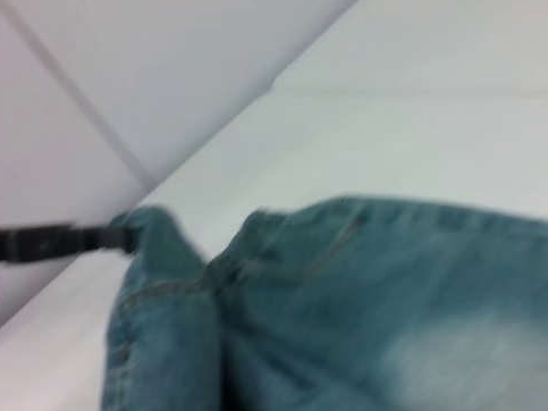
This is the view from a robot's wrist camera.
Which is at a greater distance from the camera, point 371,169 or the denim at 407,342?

point 371,169

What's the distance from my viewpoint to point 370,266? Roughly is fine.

48 centimeters

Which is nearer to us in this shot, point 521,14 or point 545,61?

point 545,61

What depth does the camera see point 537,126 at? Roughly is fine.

51 centimeters

